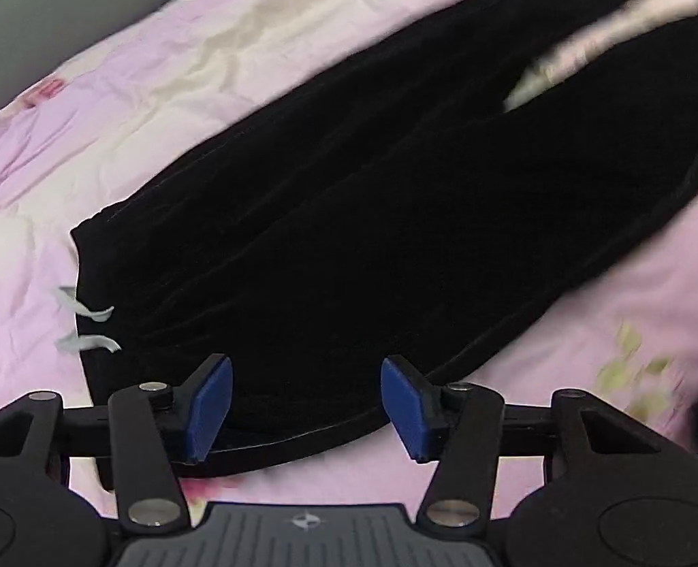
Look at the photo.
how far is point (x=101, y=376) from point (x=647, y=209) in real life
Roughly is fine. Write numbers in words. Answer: Fifty-one centimetres
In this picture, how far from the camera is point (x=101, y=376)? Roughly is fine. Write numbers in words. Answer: Forty-three centimetres
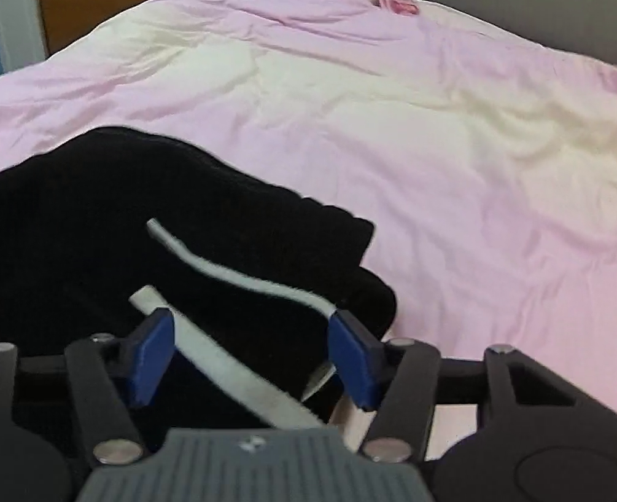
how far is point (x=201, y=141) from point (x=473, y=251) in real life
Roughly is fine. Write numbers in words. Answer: Twenty-six centimetres
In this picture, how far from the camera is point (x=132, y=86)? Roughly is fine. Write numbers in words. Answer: Forty-nine centimetres
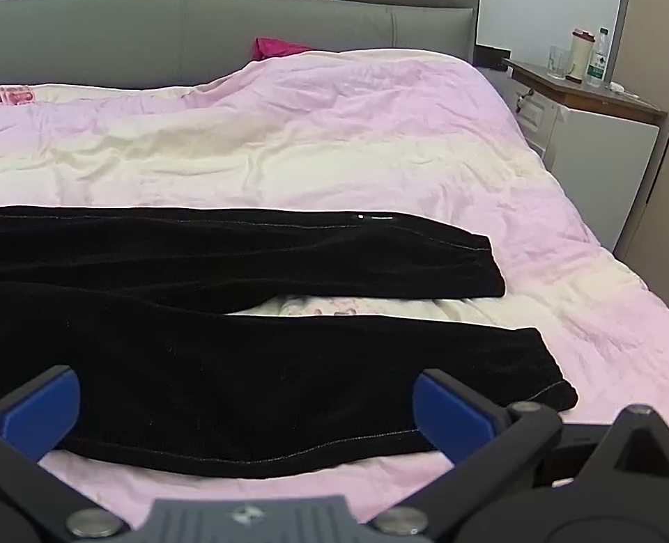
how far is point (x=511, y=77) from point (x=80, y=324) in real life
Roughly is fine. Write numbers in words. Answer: One hundred seventy-seven centimetres
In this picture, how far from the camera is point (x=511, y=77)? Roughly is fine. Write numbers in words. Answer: One hundred eighty centimetres
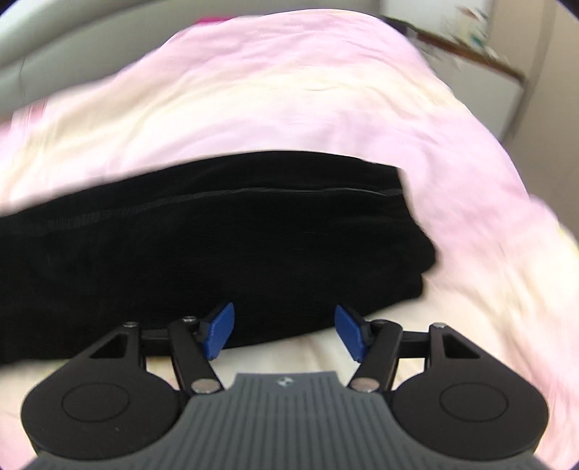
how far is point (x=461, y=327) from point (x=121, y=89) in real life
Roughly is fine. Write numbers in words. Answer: Sixty-four centimetres
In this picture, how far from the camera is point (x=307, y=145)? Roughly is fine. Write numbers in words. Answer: Thirty-one centimetres
